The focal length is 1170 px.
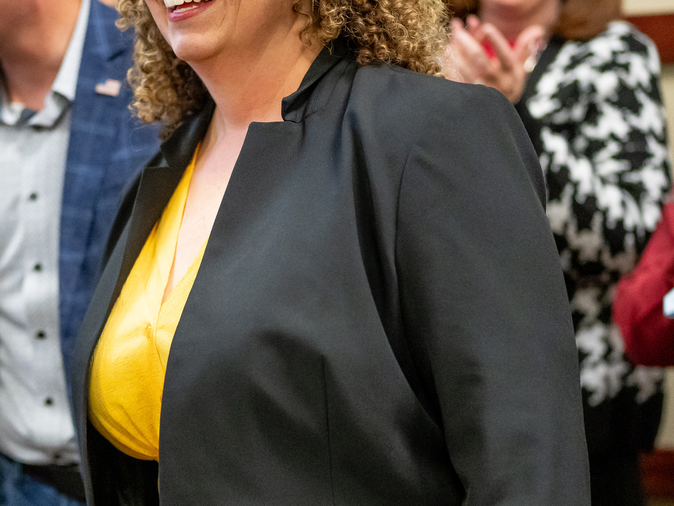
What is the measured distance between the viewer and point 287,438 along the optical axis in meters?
1.13

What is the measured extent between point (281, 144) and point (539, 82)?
1117 millimetres

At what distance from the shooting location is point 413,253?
43.4 inches

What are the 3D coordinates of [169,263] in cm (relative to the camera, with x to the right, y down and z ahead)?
(-19, 1, 131)

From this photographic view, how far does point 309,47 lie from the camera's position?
1277 millimetres

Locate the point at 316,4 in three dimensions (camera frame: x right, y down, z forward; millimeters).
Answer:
(-23, -261, 1243)

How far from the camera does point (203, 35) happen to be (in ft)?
4.06

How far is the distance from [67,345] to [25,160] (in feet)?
1.09

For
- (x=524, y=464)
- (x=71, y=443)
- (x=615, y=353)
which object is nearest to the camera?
(x=524, y=464)

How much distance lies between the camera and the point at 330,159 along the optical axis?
117 centimetres

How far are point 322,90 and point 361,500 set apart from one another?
42 cm

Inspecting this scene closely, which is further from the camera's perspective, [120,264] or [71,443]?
[71,443]

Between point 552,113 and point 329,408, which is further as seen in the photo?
point 552,113

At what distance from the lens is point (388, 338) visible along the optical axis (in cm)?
113

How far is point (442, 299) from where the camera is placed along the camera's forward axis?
1.09 meters

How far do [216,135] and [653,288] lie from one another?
906 mm

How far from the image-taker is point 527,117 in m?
2.03

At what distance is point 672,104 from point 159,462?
1.83m

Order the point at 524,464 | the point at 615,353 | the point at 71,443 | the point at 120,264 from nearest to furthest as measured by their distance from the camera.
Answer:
the point at 524,464 → the point at 120,264 → the point at 71,443 → the point at 615,353

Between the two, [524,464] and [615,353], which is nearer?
[524,464]

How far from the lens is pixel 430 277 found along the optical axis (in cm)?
109

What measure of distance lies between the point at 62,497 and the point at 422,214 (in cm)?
99

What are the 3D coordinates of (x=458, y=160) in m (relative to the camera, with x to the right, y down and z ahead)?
(0.11, -0.09, 1.11)
